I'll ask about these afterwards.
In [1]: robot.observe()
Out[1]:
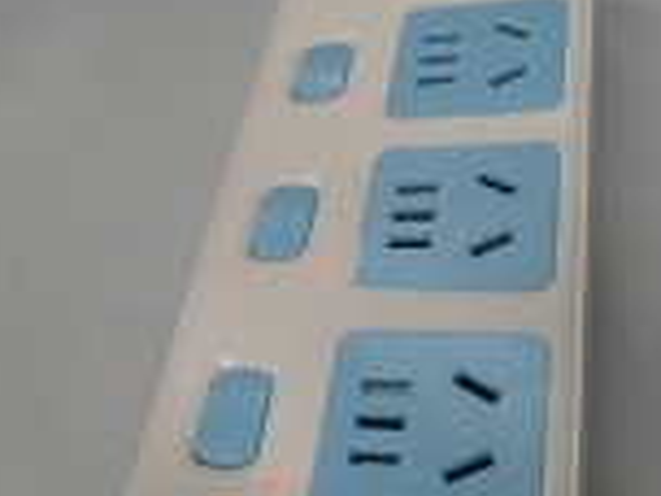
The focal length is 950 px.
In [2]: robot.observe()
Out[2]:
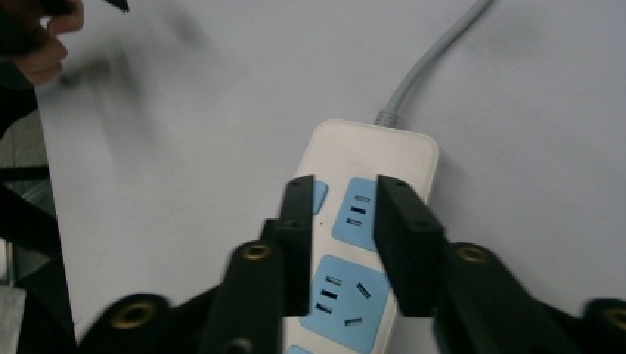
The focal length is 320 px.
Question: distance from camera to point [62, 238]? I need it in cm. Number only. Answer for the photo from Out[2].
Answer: 24.6

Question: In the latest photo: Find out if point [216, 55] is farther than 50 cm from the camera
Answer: No.

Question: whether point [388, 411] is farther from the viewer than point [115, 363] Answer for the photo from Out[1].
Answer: No.

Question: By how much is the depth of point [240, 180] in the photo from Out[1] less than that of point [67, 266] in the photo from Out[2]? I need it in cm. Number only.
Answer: 4.2

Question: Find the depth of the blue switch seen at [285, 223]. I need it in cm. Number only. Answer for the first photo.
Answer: 18.0

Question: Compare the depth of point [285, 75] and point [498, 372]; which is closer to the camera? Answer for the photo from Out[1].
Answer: point [498, 372]

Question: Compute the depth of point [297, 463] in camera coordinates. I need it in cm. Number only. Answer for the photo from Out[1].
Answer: 14.7

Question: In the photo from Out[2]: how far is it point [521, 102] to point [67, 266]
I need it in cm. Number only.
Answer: 32.6

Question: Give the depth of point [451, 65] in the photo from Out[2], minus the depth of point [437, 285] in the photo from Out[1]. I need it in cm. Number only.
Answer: 5.2

